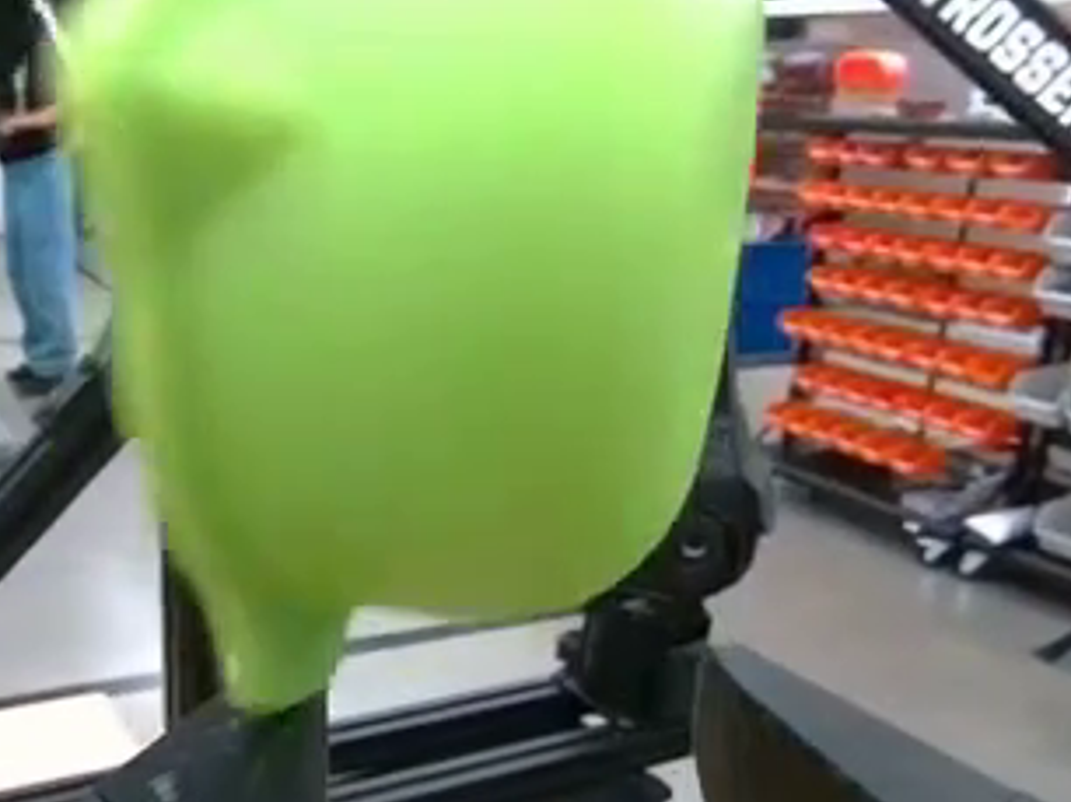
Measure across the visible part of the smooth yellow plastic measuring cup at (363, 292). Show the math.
Physical size ≈ 3.6 cm
Edges: (117, 292), (729, 292)
Size in pixels = 729 − 117 = 612 px
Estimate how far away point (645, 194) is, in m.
0.063
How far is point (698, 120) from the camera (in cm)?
6.3
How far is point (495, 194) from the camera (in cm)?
6.1
